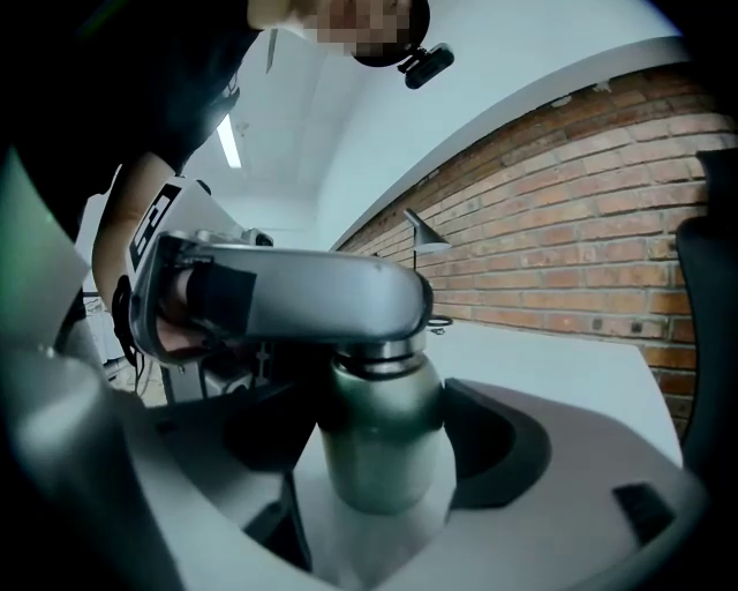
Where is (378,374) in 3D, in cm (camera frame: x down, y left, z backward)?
(3.3, -0.2, -6.5)

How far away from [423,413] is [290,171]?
4.20m

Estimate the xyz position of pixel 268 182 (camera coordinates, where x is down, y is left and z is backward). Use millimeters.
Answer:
(-2381, 2284, -3072)

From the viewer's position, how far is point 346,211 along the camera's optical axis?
1.54m

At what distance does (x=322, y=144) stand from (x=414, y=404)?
3537 millimetres

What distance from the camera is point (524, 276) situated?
0.43m

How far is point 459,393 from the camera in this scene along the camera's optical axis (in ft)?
0.22

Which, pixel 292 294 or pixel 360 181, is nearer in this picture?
pixel 292 294

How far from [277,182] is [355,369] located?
447.0cm

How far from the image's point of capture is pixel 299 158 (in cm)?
262.6

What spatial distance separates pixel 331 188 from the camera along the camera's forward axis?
2.16 meters

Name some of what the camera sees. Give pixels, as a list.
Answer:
- bottle [379,462]

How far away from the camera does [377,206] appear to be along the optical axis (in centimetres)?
108.1

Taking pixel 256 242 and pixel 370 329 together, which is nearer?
pixel 370 329

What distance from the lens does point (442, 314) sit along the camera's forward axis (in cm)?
74.1

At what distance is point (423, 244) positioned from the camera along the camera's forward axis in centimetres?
60.7

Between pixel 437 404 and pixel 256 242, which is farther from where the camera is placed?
pixel 256 242

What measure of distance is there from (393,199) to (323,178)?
2.56 m
